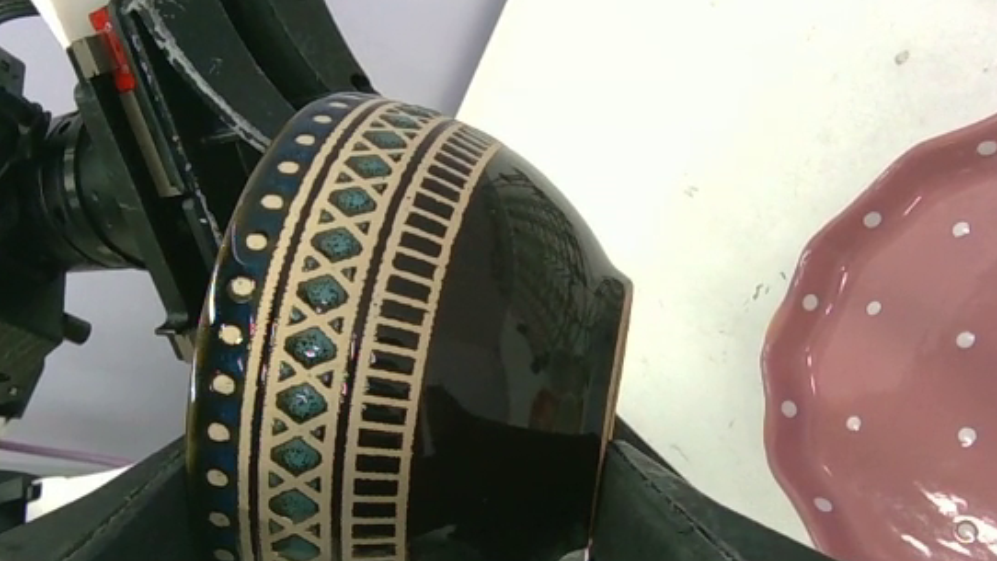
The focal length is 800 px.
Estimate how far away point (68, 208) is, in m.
0.252
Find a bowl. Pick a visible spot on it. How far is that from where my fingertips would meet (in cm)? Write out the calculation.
Where the fingertips would meet: pixel (402, 450), depth ≈ 14.9 cm
Bowl: pixel (418, 390), depth ≈ 12.0 cm
Forward = object depth − fingertip depth = 12.0 − 14.9 = -2.9 cm
Right of the fingertips ≈ 0.3 cm
Down from the fingertips ≈ -1.2 cm
Straight-line distance = √(forward² + right² + down²) = √((-2.9)² + 0.3² + (-1.2)²) = 3.2 cm
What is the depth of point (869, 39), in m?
0.401
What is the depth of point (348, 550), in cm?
12.5
